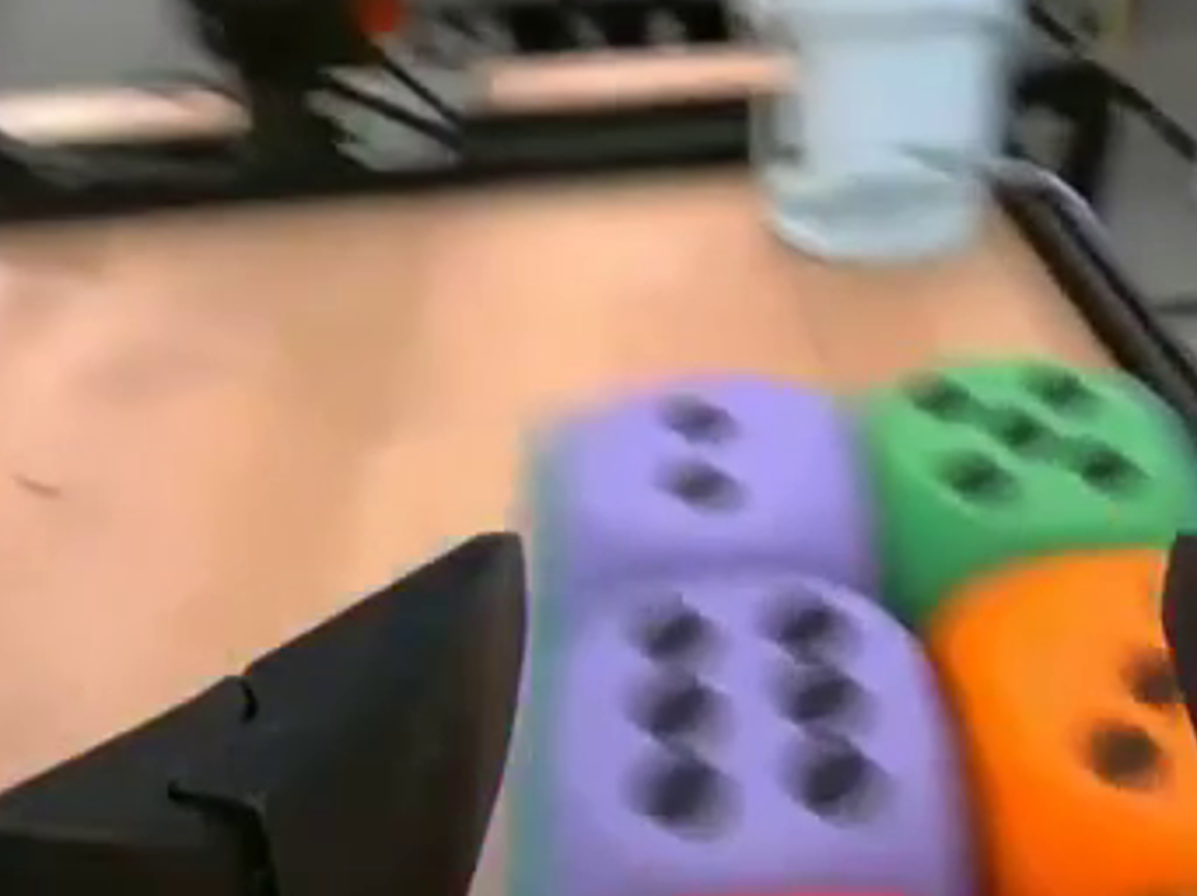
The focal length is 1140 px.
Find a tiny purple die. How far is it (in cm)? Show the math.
Position in the image: (754, 764)
Edge pixels: (540, 775), (952, 739)
Size in the image = sqrt((952 - 540)**2 + (775 - 739)**2) = 414 px
Actual size ~ 8.0 cm
Distance = focal length * actual size / size in the image = 1140 * 8.0 / 414 = 22.0 cm
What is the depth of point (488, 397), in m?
0.450
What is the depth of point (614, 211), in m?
0.576
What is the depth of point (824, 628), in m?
0.240
